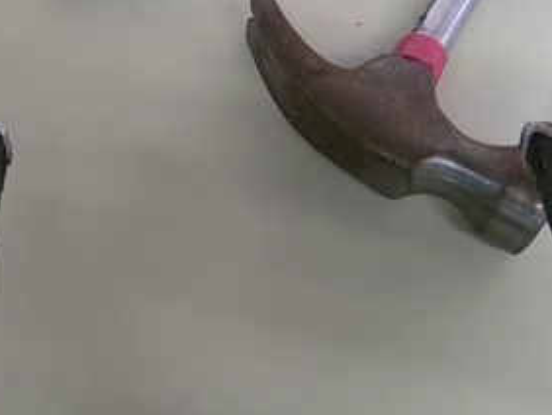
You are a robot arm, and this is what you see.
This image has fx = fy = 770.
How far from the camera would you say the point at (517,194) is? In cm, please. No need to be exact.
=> approximately 15 cm
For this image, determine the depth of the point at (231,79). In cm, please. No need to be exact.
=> approximately 16 cm
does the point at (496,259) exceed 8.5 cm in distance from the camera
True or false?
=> true
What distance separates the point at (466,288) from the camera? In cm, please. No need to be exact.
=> approximately 14 cm
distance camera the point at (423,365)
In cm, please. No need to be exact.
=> approximately 14 cm
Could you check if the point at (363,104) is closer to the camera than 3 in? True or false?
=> false
